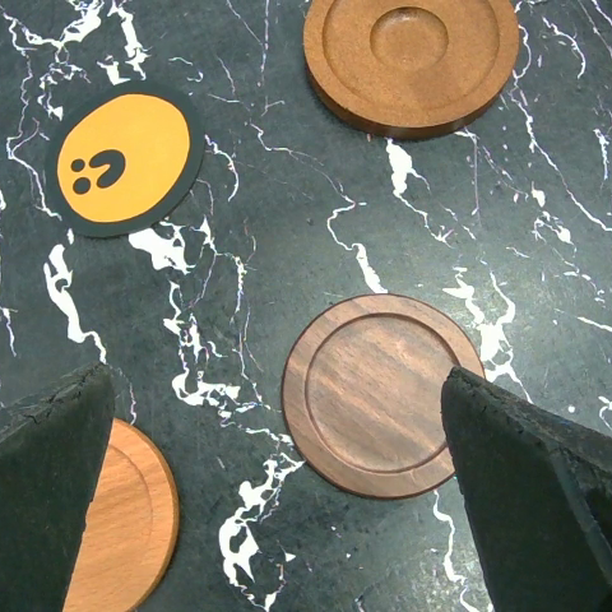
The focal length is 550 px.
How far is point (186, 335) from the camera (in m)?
0.260
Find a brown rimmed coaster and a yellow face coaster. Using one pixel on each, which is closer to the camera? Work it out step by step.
Brown rimmed coaster: at (379, 349), depth ~ 24.6 cm
Yellow face coaster: at (126, 143), depth ~ 28.6 cm
Depths: 24.6 < 28.6
Answer: brown rimmed coaster
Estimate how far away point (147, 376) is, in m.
0.257
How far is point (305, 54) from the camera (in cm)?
28.2
